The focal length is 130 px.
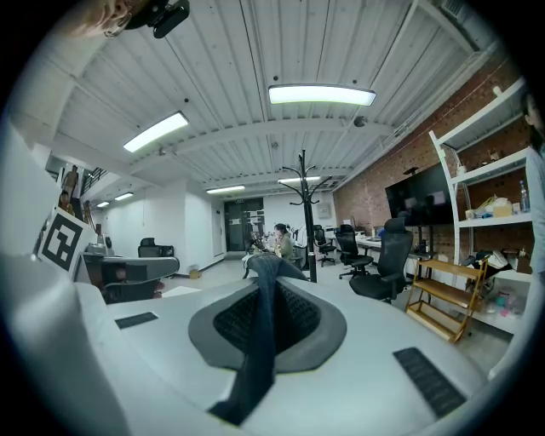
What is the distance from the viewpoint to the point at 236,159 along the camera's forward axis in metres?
2.93

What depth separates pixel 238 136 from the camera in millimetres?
1871

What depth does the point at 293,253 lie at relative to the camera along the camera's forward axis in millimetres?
2288

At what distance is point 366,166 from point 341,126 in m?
1.60

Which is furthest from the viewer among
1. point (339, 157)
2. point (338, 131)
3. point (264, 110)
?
point (339, 157)

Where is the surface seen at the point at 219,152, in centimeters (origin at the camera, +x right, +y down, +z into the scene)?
(-118.7, -138.3, 256.0)

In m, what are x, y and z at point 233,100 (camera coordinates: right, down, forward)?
(-0.534, -1.556, 1.365)

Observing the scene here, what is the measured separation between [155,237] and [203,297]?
4.78 m

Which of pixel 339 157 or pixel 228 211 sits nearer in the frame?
pixel 339 157

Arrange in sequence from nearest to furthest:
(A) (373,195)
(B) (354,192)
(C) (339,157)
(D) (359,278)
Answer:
(D) (359,278) → (A) (373,195) → (C) (339,157) → (B) (354,192)

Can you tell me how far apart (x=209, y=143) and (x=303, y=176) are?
1886mm

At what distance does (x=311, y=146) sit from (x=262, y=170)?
5.224 ft

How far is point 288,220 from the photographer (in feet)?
16.43

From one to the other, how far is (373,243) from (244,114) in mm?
3093

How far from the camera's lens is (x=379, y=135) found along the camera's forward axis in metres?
1.98

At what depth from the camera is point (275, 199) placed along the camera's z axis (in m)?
5.14

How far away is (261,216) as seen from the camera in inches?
201.47

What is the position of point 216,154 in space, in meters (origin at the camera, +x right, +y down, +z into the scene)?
(-1.266, -1.370, 2.603)

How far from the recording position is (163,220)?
10.490ft

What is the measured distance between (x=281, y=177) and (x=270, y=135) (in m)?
1.67

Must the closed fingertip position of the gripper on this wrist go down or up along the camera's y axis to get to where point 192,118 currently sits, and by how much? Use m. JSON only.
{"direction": "up", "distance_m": 1.530}

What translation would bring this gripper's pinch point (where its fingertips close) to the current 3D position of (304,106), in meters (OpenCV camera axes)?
(0.474, -1.675, 1.452)

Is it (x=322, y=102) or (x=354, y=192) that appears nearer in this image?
(x=322, y=102)

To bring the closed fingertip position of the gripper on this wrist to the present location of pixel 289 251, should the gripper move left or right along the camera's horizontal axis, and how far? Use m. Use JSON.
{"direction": "right", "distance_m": 0.298}

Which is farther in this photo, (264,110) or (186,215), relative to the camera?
(186,215)

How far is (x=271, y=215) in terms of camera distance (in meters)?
5.08

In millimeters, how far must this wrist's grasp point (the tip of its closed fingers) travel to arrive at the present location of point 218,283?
3358
